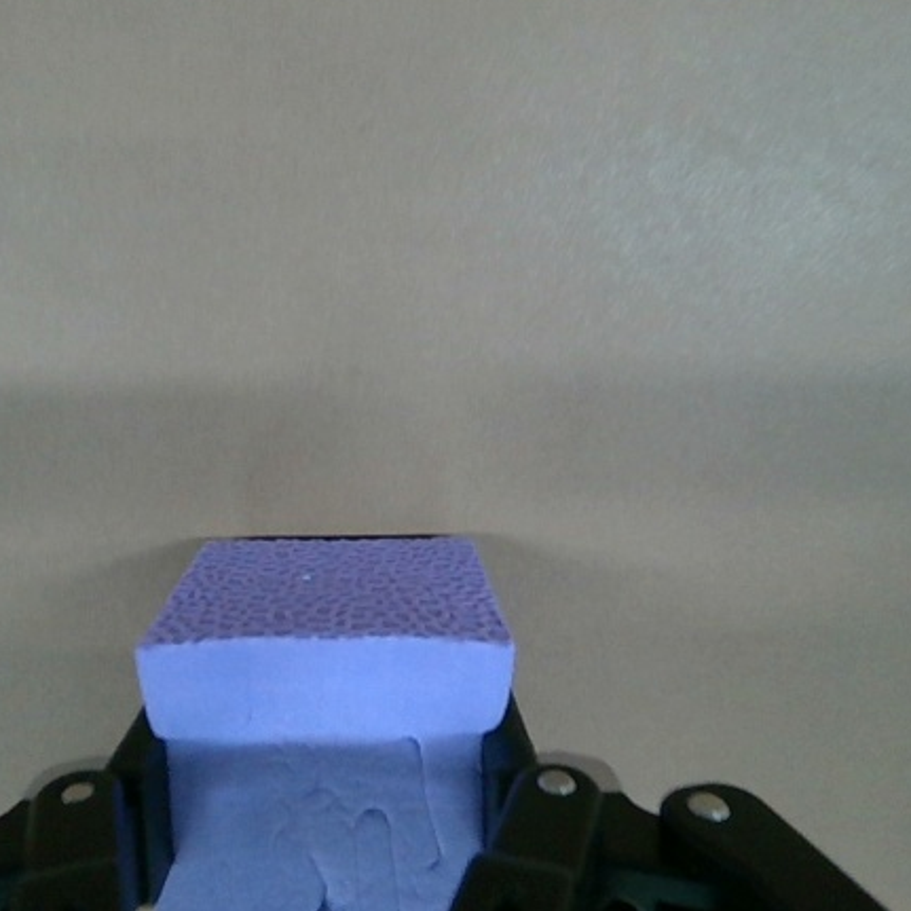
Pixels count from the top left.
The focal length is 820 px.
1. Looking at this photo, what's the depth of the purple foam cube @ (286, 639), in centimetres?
around 12.0 centimetres
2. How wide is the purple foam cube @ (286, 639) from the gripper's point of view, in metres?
around 0.055 metres
